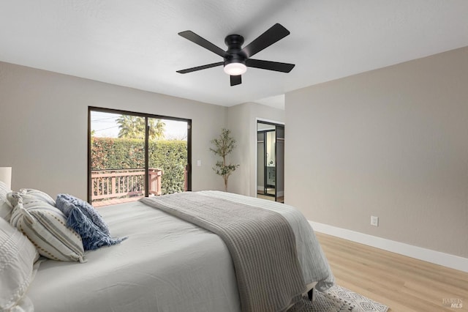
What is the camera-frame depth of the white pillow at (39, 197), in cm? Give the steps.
Opposite edges: (20, 189), (55, 202)
Physical size across the line of sight ≈ 25.3 cm
Apparent size = √((55 - 20)² + (202 - 189)²) = 37 px
Focal length ≈ 220 px
Depth = focal length · physical size / apparent size = 220 · 25.3 / 37 = 150.4 cm
